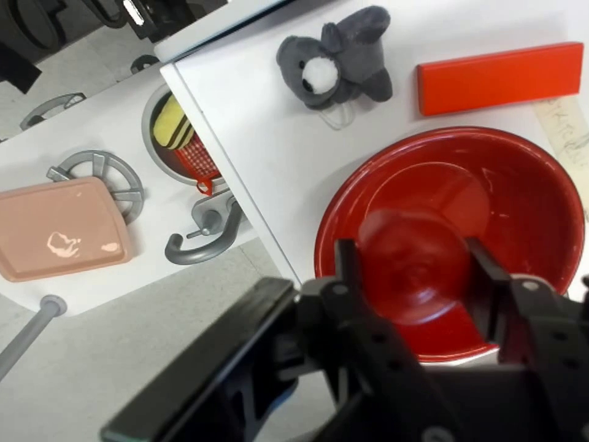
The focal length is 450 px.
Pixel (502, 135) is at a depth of 22.5 cm.
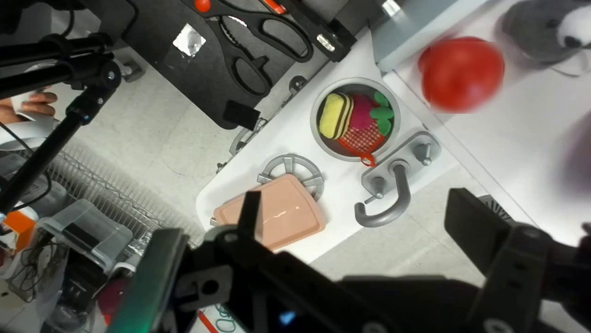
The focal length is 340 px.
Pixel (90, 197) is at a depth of 140.8 cm.
